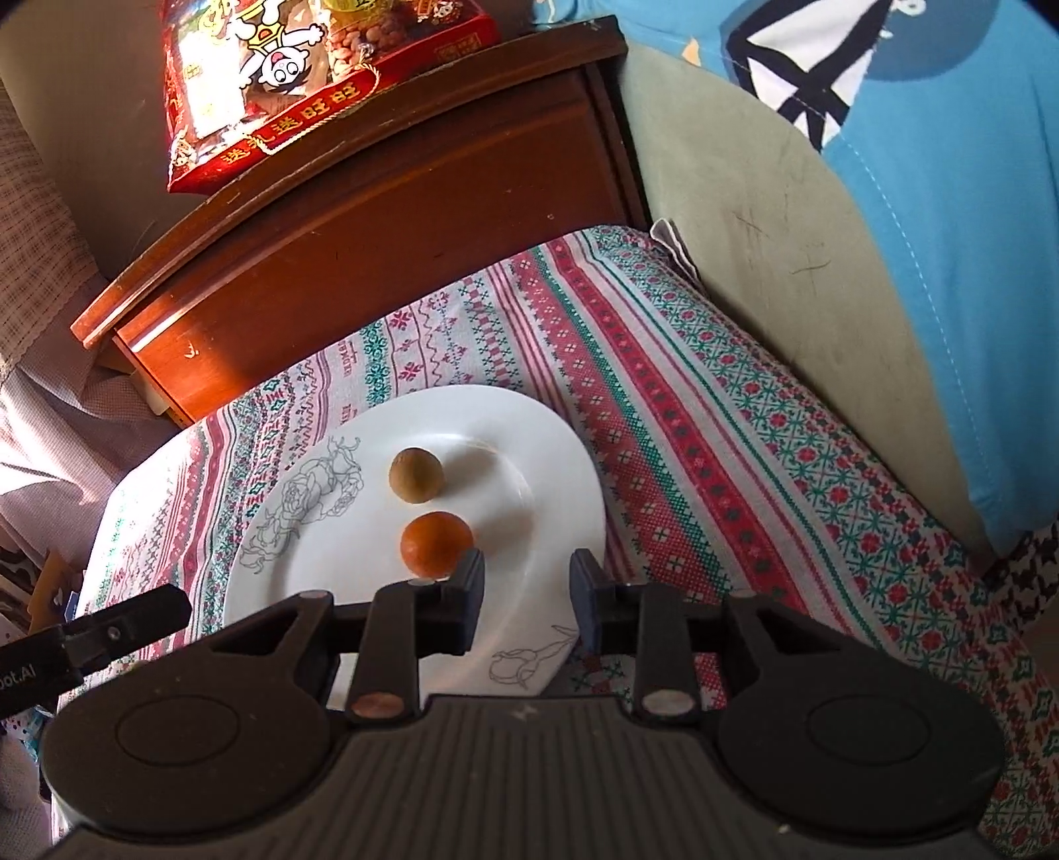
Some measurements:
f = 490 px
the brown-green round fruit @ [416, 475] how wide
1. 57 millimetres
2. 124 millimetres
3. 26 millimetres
3.
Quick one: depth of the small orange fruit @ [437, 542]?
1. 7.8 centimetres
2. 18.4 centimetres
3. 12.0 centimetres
2.
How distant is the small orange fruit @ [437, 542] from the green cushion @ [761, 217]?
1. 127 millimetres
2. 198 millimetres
2.
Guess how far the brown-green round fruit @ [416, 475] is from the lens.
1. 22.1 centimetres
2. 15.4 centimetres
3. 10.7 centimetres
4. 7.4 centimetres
1.
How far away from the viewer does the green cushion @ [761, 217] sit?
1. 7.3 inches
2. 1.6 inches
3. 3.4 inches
1.
